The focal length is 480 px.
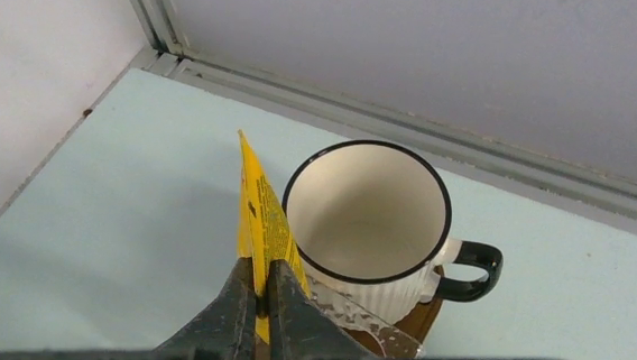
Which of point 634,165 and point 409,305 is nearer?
point 409,305

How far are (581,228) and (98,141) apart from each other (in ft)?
1.431

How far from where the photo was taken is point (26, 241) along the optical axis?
0.413 meters

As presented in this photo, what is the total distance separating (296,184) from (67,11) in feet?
1.122

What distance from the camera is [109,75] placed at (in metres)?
0.534

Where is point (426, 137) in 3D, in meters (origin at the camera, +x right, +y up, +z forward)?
(0.098, 0.039, 0.466)

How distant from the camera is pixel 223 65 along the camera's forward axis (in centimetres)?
55.7

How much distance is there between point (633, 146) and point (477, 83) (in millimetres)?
131

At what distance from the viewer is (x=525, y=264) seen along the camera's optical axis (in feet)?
1.202

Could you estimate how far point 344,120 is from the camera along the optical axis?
489 millimetres

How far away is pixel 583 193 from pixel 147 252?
36.8 centimetres

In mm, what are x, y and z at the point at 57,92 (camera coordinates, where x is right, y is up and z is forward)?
(-269, 91, 477)

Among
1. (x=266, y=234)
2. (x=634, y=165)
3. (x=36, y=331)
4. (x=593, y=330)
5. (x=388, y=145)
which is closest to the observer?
(x=266, y=234)

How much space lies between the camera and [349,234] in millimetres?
326

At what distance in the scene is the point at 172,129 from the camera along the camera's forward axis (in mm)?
472

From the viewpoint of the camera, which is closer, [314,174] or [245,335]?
[245,335]

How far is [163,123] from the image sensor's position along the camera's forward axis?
0.477m

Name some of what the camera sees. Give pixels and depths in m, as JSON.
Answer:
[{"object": "brown wooden tray", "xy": [424, 319], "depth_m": 0.321}, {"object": "flat yellow tube", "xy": [261, 209], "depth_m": 0.145}, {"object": "ribbed white mug", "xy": [367, 215], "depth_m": 0.317}]
